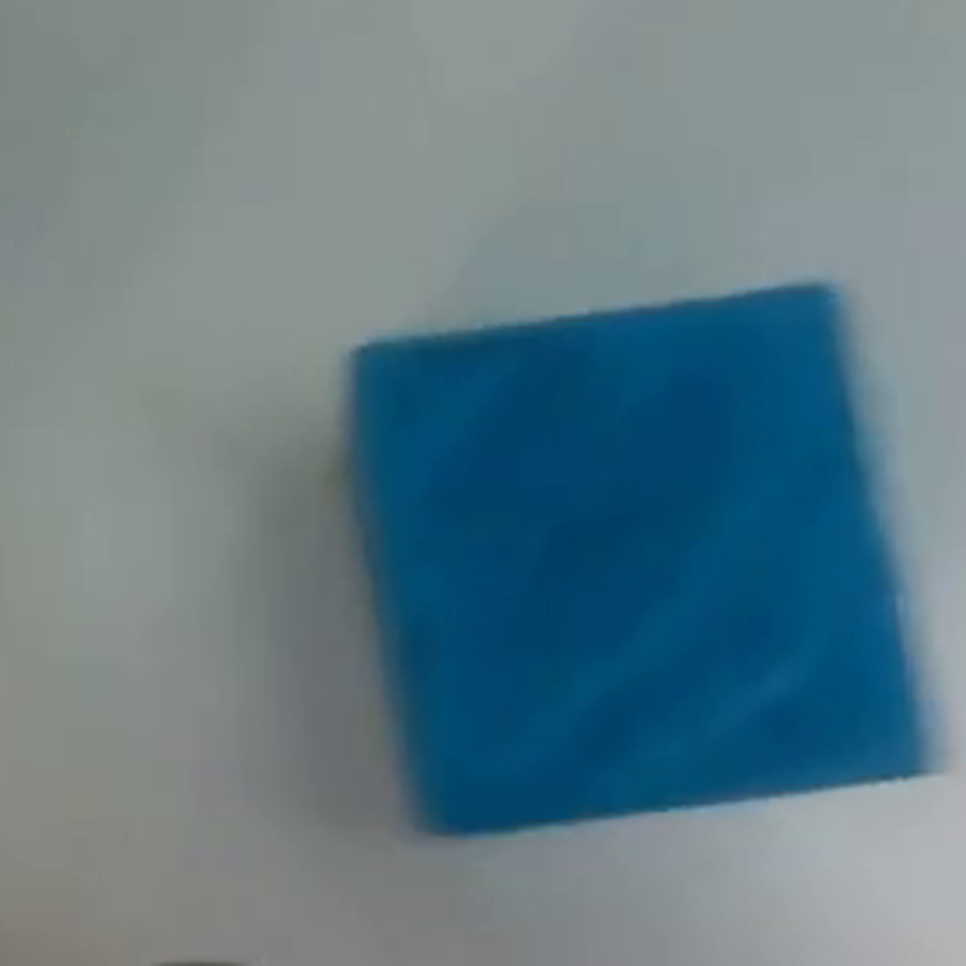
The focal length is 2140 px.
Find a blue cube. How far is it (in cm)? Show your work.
Location: (624, 533)
Edges: (380, 595), (880, 527)
Span in pixels = sqrt((880 - 380)^2 + (595 - 527)^2) = 505 px
Physical span ≈ 4.8 cm
Depth = focal length * physical span / span in pixels = 2140 * 4.8 / 505 = 20.3 cm
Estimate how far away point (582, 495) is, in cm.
20.5
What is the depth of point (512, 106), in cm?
26.0
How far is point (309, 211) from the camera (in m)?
0.258
